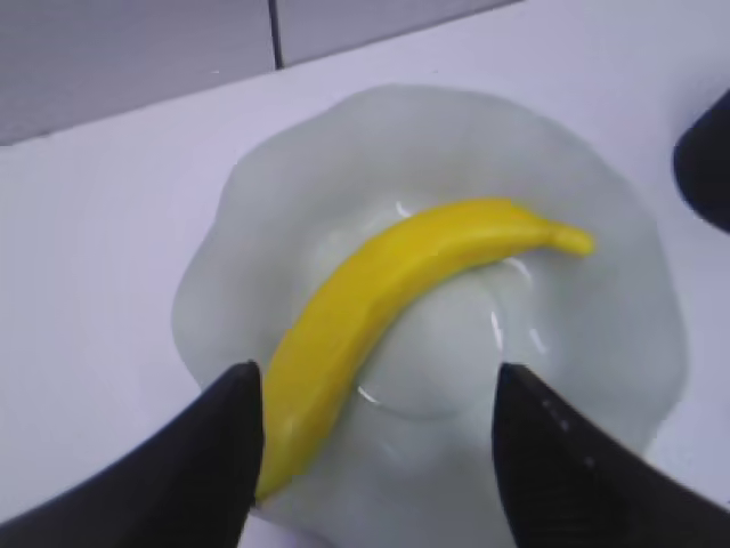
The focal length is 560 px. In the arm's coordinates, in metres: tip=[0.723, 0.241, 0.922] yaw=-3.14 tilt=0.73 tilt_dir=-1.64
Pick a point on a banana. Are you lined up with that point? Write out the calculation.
Banana: pixel (388, 285)
Going straight down, the gripper lands at: (352, 435)
Error right in the picture ≈ 0.013 m
Error up in the picture ≈ 0.060 m
Picture right, in the arm's axes = (cos(yaw), sin(yaw)) = (cos(-3.14), sin(-3.14)) = (-1.000, -0.002)
Picture up, in the arm's axes = (-sin(yaw), cos(yaw)) = (0.002, -1.000)
Move = error right × picture right + error up × picture up = 0.013 × (-1.000, -0.002) + 0.060 × (0.002, -1.000) = (-0.013, -0.060) m
Goal = tip + move = (0.723, 0.241) + (-0.013, -0.060) = (0.710, 0.181) m
Distance to move = √((-0.013)² + (-0.060)²) = 0.061 m
Lined up (within 0.02 m)? 0.061 ≥ 0.02, so no
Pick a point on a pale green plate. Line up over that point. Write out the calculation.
Pale green plate: pixel (593, 194)
Going straight down, the gripper lands at: (352, 435)
Error right in the picture ≈ 0.110 m
Error up in the picture ≈ 0.107 m
Picture right, in the arm's axes = (cos(yaw), sin(yaw)) = (cos(-3.14), sin(-3.14)) = (-1.000, -0.002)
Picture up, in the arm's axes = (-sin(yaw), cos(yaw)) = (0.002, -1.000)
Move = error right × picture right + error up × picture up = 0.110 × (-1.000, -0.002) + 0.107 × (0.002, -1.000) = (-0.110, -0.107) m
Goal = tip + move = (0.723, 0.241) + (-0.110, -0.107) = (0.613, 0.134) m
Distance to move = √((-0.110)² + (-0.107)²) = 0.153 m
Already lined up (within 0.02 m)? 0.153 ≥ 0.02, so no
